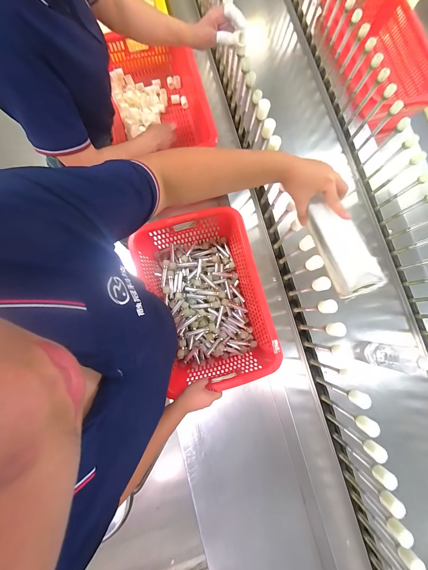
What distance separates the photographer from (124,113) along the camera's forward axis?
842 mm

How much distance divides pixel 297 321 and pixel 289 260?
195 millimetres

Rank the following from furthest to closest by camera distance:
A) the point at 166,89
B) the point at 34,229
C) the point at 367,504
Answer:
the point at 166,89 → the point at 367,504 → the point at 34,229

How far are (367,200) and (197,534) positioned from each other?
1.792 m

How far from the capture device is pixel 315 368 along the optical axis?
66.9 cm

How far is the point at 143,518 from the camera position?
1.269 meters

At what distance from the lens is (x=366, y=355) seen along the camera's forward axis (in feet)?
2.029

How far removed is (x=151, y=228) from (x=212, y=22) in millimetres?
503

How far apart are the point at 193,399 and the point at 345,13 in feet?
3.835

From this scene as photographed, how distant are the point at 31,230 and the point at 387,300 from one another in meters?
0.905

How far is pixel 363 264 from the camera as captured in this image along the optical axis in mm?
395

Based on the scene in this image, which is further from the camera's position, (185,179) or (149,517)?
(149,517)

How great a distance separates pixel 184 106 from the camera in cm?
90.8

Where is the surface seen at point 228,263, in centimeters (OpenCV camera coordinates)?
(5.1, -7.7, 80.1)

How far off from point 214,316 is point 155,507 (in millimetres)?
1303

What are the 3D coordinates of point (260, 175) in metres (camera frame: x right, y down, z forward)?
(0.085, -0.197, 0.411)

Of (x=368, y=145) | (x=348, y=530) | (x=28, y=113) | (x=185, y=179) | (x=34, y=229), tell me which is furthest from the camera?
(x=368, y=145)

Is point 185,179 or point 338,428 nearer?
point 185,179

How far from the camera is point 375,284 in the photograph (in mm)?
384

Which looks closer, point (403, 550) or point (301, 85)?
point (403, 550)

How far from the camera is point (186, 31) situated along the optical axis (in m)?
0.554

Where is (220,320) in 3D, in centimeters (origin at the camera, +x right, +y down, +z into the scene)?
(2.2, 11.9, 75.9)

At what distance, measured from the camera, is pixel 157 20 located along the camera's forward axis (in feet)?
1.829
